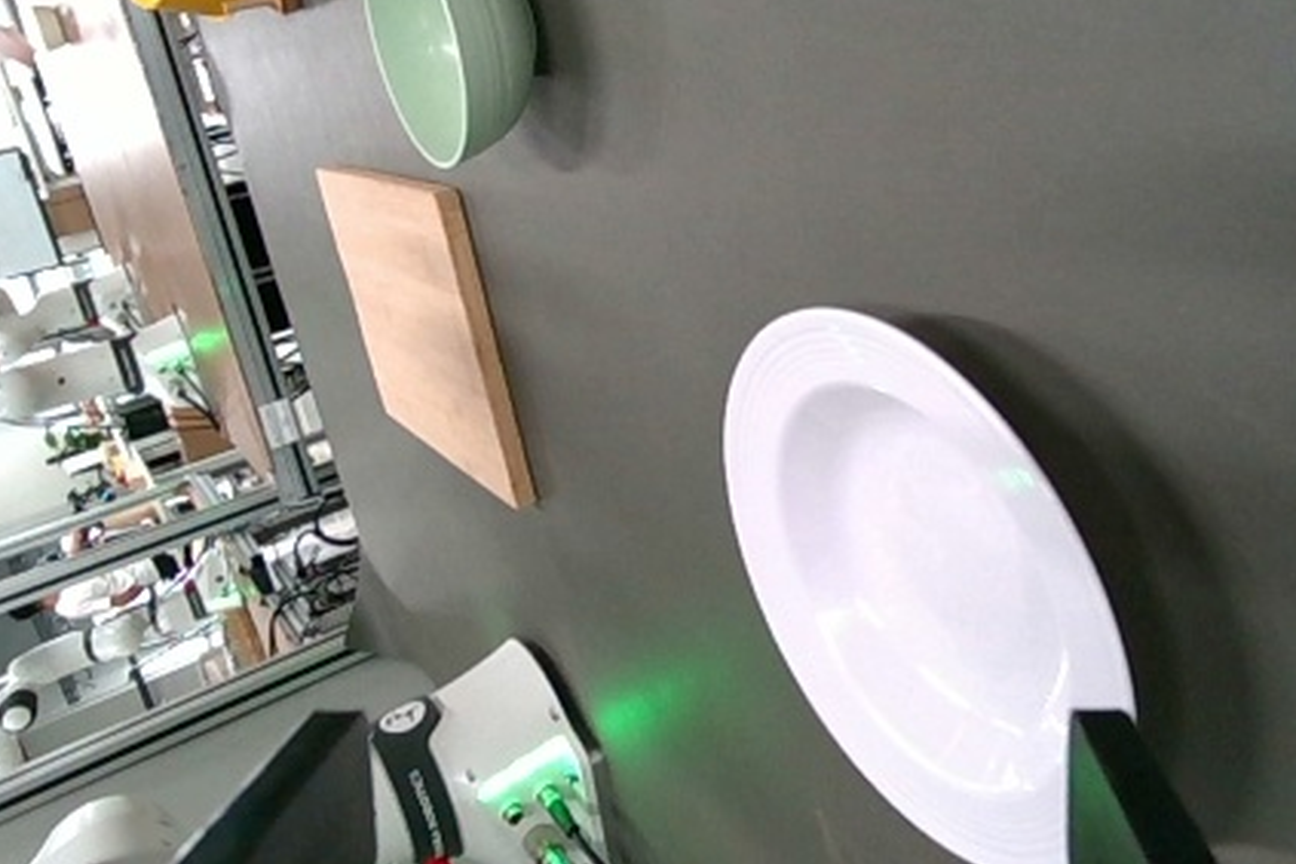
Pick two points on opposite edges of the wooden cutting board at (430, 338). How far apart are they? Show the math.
Physical span ≈ 24.0 cm
Opposite edges: (387, 177), (466, 473)
Span in pixels = sqrt((466 - 387)^2 + (473 - 177)^2) = 306 px
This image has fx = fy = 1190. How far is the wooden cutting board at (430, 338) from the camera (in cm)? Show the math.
Distance = focal length * physical span / span in pixels = 1190 * 24.0 / 306 = 93.3 cm
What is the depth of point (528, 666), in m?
0.982
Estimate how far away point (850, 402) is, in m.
0.442
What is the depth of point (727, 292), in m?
0.536
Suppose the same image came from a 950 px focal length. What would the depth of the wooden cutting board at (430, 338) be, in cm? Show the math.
Distance = focal length * physical span / span in pixels = 950 * 24.0 / 306 = 74.5 cm
